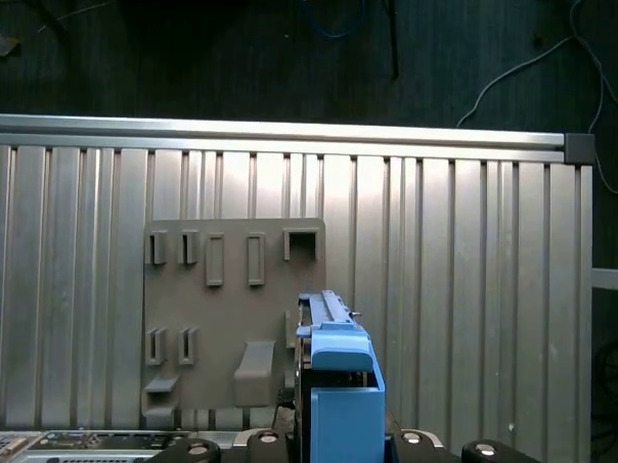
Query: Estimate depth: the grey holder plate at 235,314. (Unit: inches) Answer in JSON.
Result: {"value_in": 18.2}
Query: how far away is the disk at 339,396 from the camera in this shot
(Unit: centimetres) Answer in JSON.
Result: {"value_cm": 10.6}
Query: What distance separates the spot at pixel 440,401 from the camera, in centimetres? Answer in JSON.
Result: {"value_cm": 47.5}
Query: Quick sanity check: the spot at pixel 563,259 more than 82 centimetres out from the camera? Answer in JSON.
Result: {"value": false}
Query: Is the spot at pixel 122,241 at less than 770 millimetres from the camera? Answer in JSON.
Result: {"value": true}
